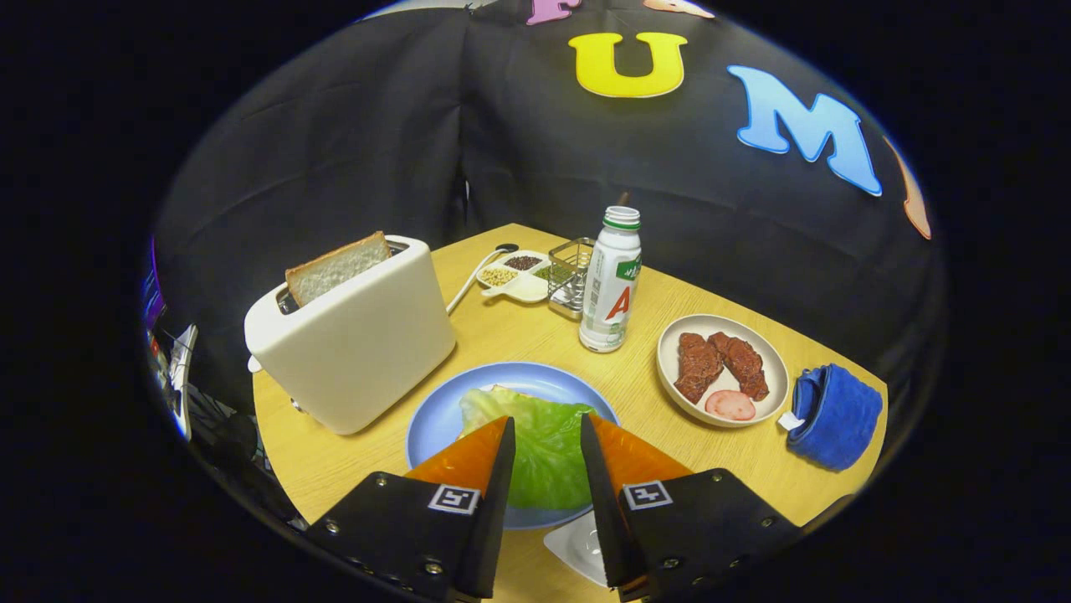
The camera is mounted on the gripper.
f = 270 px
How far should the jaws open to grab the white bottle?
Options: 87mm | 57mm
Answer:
57mm
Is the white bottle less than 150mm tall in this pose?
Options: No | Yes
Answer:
No
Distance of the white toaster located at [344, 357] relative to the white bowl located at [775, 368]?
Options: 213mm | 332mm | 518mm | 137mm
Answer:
518mm
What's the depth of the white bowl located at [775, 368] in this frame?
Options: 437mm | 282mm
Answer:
282mm
